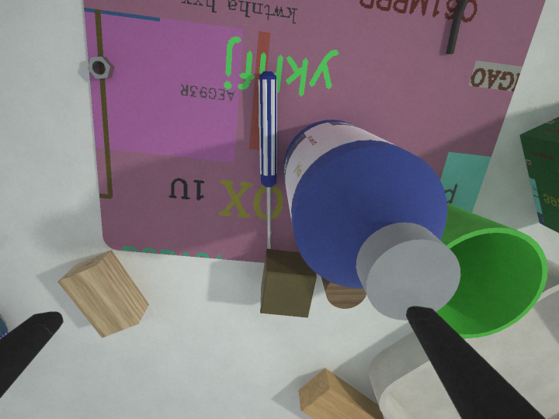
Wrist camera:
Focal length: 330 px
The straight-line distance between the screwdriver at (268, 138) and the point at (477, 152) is 159 millimetres.
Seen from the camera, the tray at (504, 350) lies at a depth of 318 millimetres.
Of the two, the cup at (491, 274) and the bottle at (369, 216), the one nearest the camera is the bottle.
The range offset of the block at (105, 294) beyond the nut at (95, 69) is 39 millimetres.
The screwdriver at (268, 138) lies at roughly 228 millimetres from the camera.
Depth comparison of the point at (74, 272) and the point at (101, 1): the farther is the point at (74, 272).
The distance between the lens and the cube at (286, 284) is 241 millimetres.
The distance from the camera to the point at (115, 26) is 211 millimetres.
